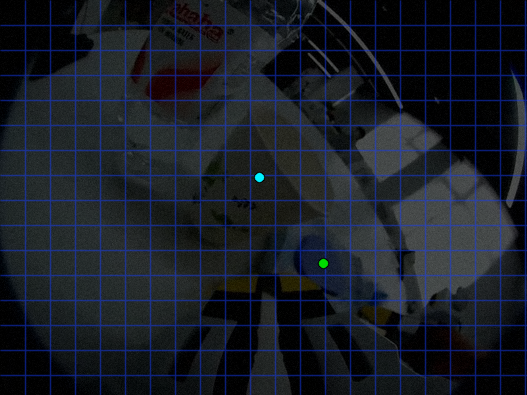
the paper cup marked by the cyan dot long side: 8.5 cm
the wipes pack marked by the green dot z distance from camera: 19.0 cm
